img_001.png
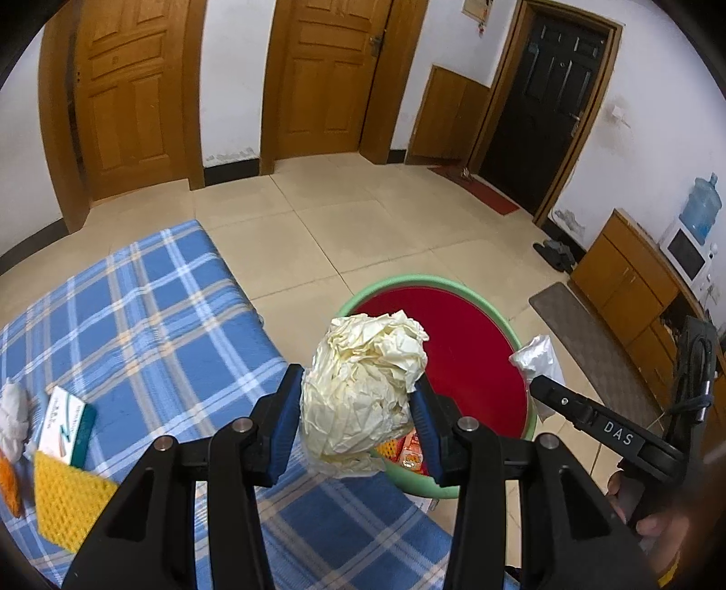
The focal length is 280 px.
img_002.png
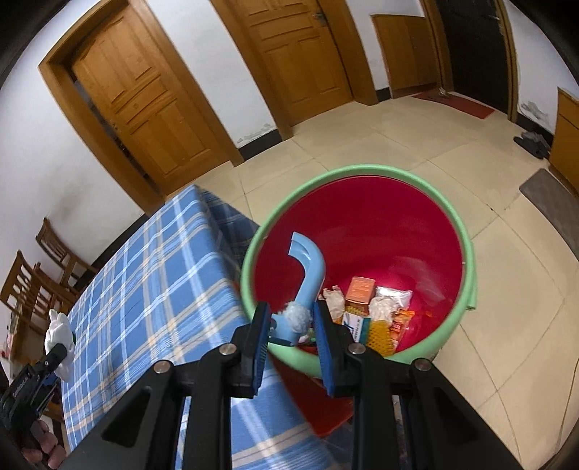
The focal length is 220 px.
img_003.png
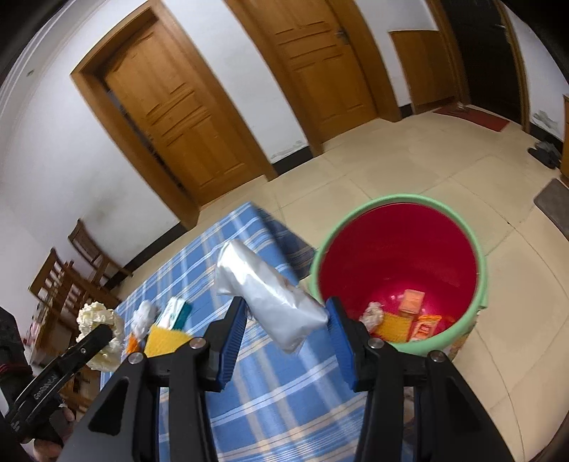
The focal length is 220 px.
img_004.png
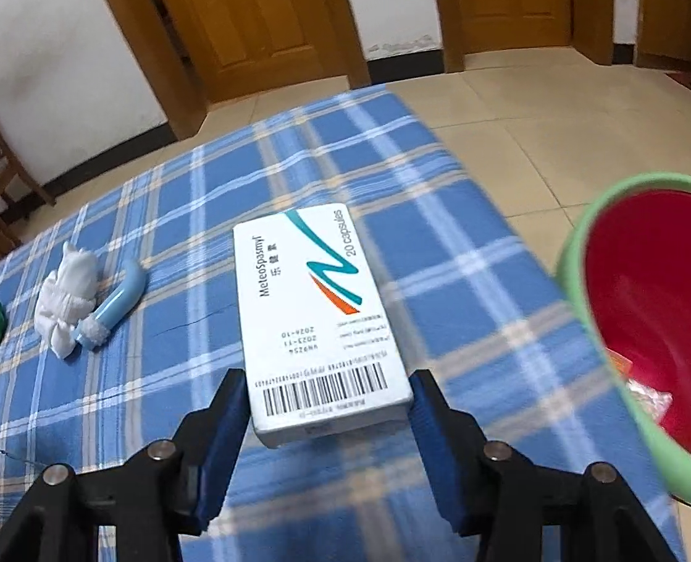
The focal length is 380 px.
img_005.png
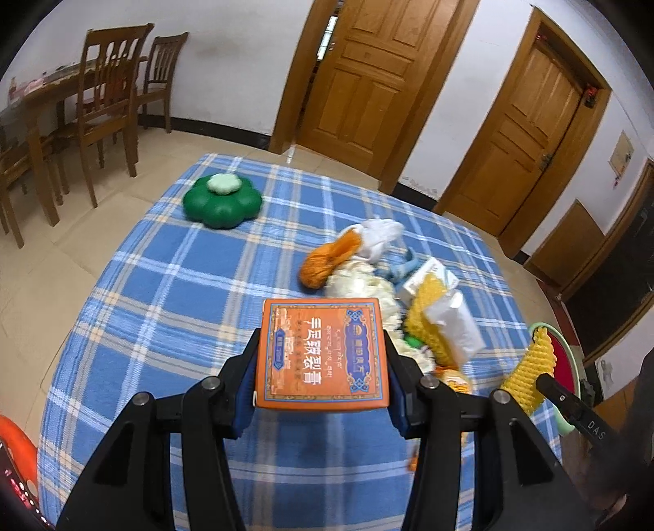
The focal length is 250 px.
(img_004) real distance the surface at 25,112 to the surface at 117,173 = 0.71 m
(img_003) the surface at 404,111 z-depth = 1.57 m
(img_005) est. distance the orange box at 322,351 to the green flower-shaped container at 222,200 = 0.22 m
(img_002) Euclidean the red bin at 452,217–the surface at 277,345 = 0.21 m
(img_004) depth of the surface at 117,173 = 1.72 m
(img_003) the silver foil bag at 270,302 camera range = 0.11 m
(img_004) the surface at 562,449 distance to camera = 0.12 m
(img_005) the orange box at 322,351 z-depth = 0.09 m
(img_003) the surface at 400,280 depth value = 0.42 m
